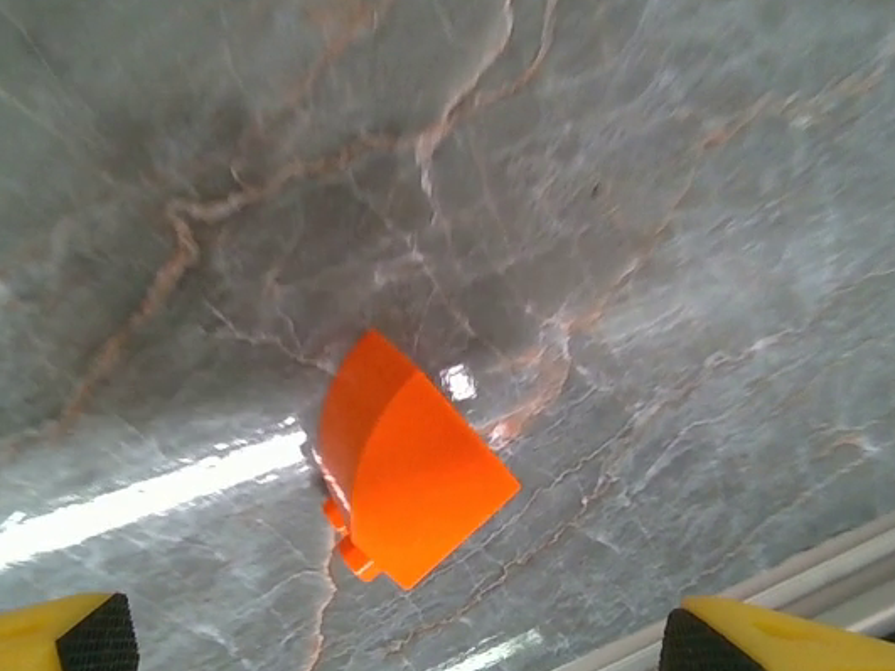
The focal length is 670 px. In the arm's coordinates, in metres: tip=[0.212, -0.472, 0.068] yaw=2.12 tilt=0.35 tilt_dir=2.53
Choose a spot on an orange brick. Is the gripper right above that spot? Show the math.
Orange brick: at (408, 464)
Where the gripper would land: (356, 542)
Error right in the image ≈ 0.010 m
Error up in the image ≈ 0.014 m
Image right, in the arm's axes = (cos(yaw), sin(yaw)) = (cos(2.12), sin(2.12)) = (-0.522, 0.853)
Image up, in the arm's axes = (-sin(yaw), cos(yaw)) = (-0.853, -0.522)
Move = error right · image right + error up · image up = 0.010 · (-0.522, 0.853) + 0.014 · (-0.853, -0.522) = (-0.017, 0.001) m
Goal = tip + move = (0.212, -0.472) + (-0.017, 0.001) = (0.195, -0.471) m
Length of the move = √((-0.017)² + 0.001²) = 0.017 m
Lined up (within 0.02 m)? 0.017 < 0.02, so yes
